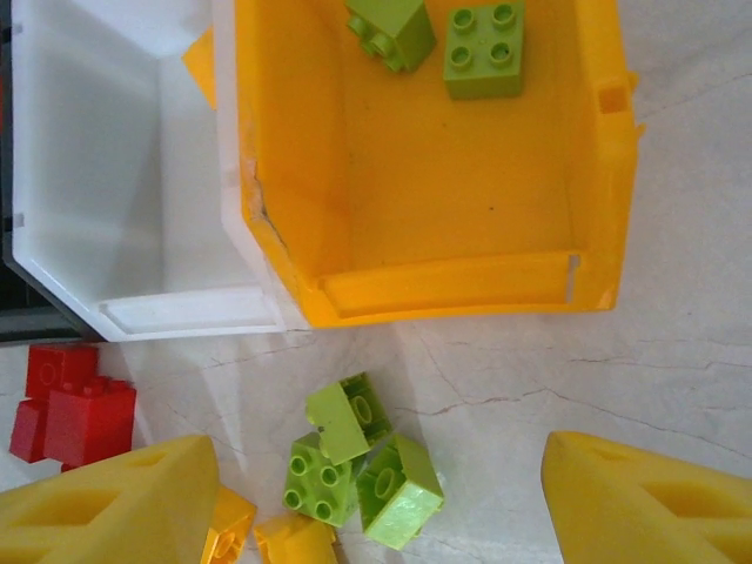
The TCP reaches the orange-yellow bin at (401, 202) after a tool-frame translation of one centimetre right, one centimetre up and fifteen centimetres forward.
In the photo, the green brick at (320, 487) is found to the left of the gripper.
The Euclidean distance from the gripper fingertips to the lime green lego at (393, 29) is seventeen centimetres.
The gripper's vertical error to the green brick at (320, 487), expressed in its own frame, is ten centimetres down.
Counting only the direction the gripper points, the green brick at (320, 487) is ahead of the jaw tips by eight centimetres.
